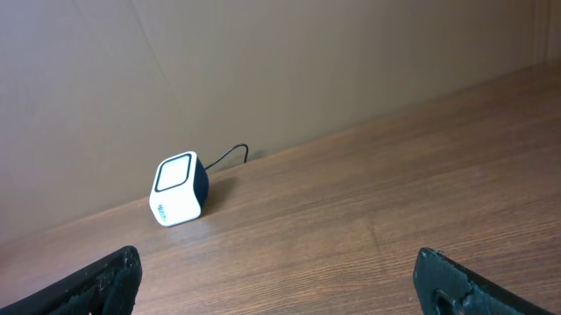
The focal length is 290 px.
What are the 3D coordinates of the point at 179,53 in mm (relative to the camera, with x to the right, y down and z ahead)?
(-197, -205, 566)

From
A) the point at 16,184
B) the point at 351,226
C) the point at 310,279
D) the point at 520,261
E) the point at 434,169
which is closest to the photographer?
the point at 520,261

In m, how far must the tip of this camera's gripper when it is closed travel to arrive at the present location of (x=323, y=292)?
0.23

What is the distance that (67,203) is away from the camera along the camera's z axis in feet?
2.38

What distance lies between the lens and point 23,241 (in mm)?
723

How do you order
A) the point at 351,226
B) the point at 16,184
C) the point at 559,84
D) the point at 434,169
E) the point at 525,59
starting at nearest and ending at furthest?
the point at 351,226, the point at 434,169, the point at 559,84, the point at 525,59, the point at 16,184

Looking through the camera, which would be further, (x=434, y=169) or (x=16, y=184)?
(x=16, y=184)

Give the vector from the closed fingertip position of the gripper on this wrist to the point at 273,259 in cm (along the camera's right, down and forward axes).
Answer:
(-0.5, 9.4, 25.9)

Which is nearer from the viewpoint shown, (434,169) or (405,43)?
(434,169)

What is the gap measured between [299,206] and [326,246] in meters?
0.10

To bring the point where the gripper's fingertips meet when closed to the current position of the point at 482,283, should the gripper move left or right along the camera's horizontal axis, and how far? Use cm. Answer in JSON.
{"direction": "right", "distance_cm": 4.9}

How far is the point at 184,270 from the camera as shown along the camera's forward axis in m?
0.40

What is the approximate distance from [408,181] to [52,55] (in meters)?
0.70

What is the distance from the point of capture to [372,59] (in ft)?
1.85

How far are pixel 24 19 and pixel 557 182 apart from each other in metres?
0.87

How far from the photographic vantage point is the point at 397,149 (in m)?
0.47

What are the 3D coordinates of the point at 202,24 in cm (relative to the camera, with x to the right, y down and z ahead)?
(-14.5, -25.2, 54.1)

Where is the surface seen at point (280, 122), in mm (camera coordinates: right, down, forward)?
(5, -74, 628)

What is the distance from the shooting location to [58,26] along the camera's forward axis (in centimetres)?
54.5

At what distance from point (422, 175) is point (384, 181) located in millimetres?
50

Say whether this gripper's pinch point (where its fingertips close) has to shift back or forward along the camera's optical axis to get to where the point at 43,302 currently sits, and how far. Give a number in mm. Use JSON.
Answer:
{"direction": "back", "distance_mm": 35}

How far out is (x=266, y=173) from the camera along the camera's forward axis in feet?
1.86

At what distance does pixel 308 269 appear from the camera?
320 millimetres

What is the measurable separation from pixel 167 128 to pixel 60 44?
0.841 feet

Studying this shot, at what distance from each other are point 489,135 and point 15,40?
86.6 cm

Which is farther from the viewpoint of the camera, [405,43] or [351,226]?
[405,43]

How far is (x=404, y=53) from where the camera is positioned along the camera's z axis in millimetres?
559
